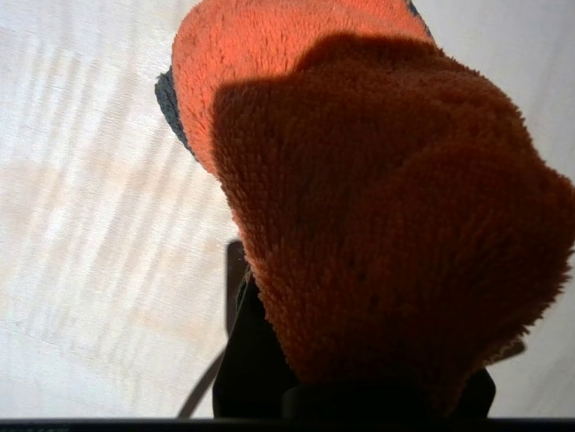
Find the real distance, not the image one, between the spot at 155,117 and the spot at 429,236. Give it in m. 0.140 m
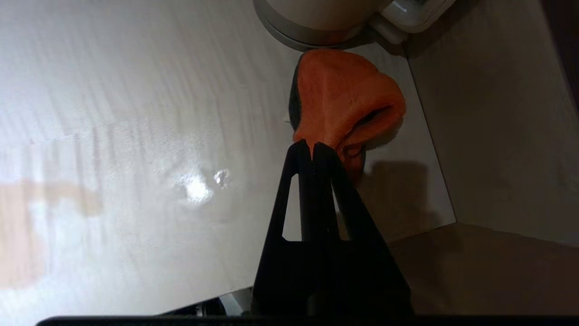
Find the real distance, not the image one, between the spot at 194,158 and the spot at 565,130. Give it in m. 0.301 m
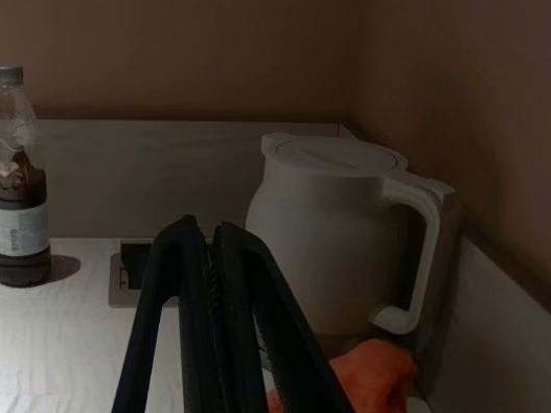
Find the real distance, not the image one, between the spot at 358,302 and the spot at 481,7. Give it in m. 0.243 m
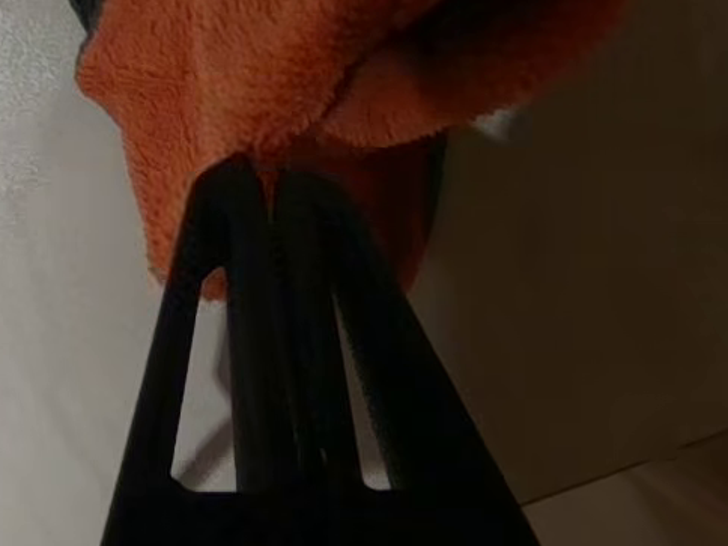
Find the real distance, not the image one, between the spot at 12,506 and the spot at 130,248. Give it in m. 0.071 m
